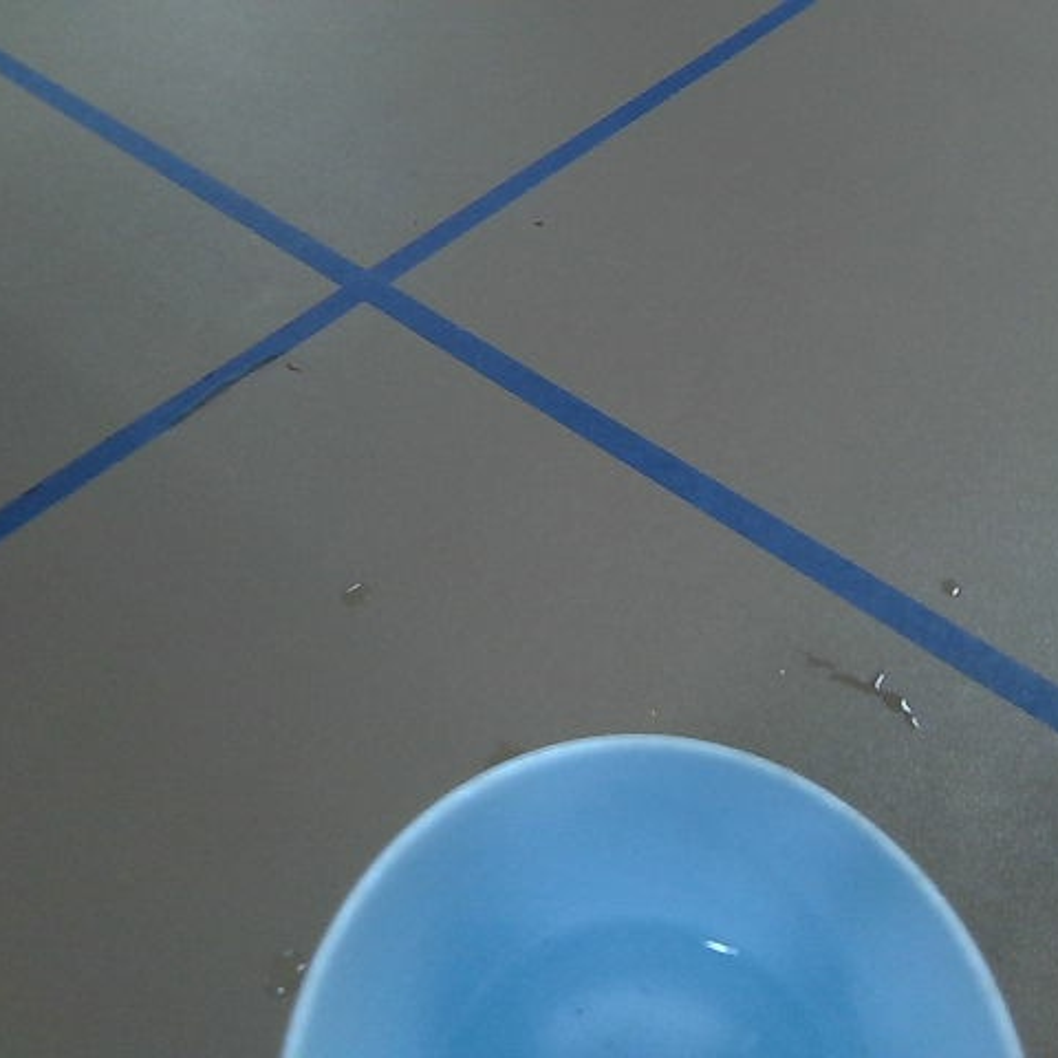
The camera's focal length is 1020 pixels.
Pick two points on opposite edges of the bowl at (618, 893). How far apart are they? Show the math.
Physical size ≈ 6.6 cm
Edges: (351, 897), (940, 897)
Size in pixels = 940 - 351 = 589 px
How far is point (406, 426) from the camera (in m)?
0.28
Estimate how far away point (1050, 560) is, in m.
0.24
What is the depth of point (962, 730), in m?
0.21
